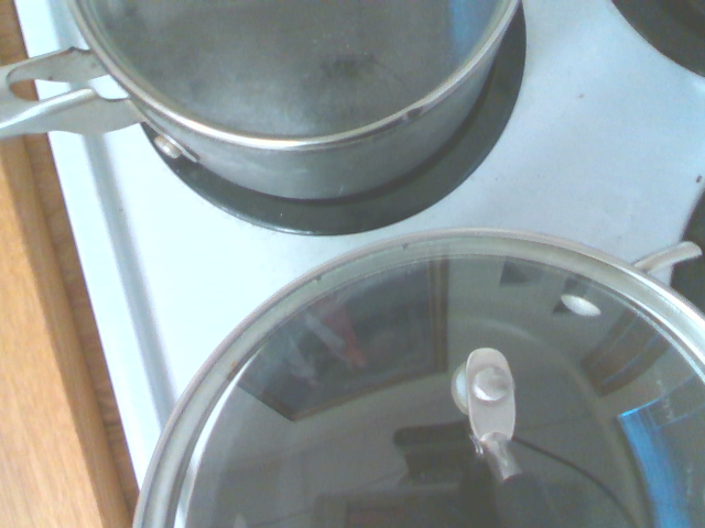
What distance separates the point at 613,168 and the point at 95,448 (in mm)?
257

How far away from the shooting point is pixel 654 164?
305 mm

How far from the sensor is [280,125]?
0.705 ft

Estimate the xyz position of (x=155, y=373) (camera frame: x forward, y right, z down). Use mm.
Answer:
(292, -86, 50)

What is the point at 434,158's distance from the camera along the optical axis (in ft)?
0.98

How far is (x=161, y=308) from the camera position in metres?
0.30

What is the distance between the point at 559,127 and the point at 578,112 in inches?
0.44

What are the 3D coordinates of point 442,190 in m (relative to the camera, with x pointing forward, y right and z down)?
(0.301, 0.040, -0.030)

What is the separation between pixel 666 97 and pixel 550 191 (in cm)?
6.9

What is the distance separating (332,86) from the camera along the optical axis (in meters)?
0.22

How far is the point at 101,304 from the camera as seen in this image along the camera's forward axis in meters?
0.29

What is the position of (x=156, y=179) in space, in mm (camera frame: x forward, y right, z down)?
(302, -89, -35)

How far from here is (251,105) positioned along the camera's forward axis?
219 millimetres

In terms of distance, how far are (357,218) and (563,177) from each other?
0.10 meters

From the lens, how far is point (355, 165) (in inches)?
9.32

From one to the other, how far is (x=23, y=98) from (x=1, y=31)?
86 mm

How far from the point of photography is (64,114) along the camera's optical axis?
23.3 cm

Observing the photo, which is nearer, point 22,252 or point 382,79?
point 382,79

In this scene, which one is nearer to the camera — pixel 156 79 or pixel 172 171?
pixel 156 79
